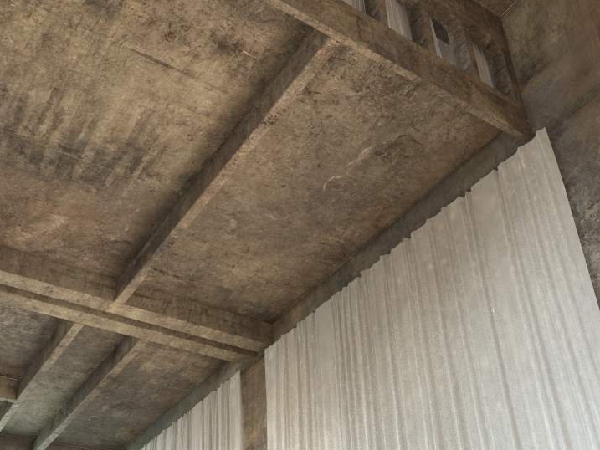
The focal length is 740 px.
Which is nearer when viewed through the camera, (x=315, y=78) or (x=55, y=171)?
(x=315, y=78)

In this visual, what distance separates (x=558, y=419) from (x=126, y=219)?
7953mm

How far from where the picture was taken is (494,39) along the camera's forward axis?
483 inches

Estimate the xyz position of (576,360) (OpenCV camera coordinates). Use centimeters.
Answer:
(342, 166, 895)

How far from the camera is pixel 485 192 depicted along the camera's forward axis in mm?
11410

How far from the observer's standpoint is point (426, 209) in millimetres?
12799

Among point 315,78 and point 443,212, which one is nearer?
point 315,78

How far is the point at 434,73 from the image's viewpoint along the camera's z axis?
10.4 metres

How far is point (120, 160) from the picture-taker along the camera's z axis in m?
11.9

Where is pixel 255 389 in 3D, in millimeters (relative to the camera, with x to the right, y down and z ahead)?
(-976, 3602, 15864)

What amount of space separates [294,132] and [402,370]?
162 inches

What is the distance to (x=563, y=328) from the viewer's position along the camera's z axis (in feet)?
30.3

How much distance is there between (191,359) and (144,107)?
313 inches

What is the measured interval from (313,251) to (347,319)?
1528 mm

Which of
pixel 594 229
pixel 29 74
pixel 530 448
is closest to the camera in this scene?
pixel 530 448

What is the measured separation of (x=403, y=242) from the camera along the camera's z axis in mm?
12677

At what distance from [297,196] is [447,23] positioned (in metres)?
3.59

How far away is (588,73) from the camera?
10.7 metres

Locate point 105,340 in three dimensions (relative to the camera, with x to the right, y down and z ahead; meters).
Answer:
(-4.40, 2.61, 16.46)

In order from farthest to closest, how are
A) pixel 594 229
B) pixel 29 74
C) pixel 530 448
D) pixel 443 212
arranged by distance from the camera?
pixel 443 212 → pixel 29 74 → pixel 594 229 → pixel 530 448

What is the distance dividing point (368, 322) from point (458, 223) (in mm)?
2457

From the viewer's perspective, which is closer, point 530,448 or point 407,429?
point 530,448

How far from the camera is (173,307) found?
14.9 meters
